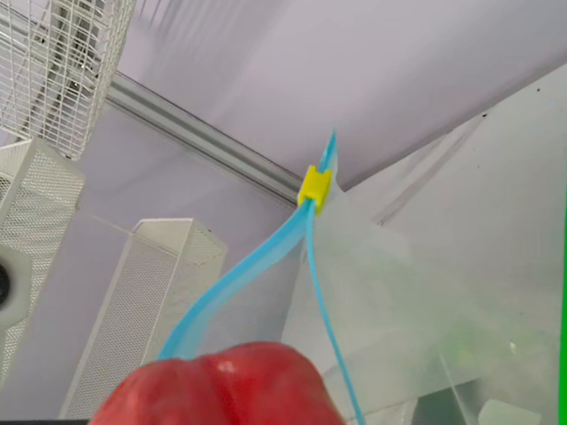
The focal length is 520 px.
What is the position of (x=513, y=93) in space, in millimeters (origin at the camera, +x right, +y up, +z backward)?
(196, 92, -480)

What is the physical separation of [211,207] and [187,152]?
8.0cm

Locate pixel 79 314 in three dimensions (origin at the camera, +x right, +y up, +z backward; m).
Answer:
(-0.249, -0.117, -0.600)

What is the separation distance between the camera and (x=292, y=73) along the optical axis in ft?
1.956

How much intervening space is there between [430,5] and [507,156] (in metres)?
0.137

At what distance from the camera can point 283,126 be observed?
68.6cm

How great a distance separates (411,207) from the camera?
54.1cm

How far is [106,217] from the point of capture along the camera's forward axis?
660 millimetres

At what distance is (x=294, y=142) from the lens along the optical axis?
27.91 inches

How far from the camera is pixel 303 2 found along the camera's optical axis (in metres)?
0.512

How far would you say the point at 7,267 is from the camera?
0.207 meters

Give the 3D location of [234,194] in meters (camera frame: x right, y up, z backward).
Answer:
(-0.075, 0.020, -0.753)

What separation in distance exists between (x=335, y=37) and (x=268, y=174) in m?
0.266

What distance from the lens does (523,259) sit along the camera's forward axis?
38.2cm

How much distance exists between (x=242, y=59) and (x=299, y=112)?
94mm

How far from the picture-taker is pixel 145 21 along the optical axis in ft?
1.968
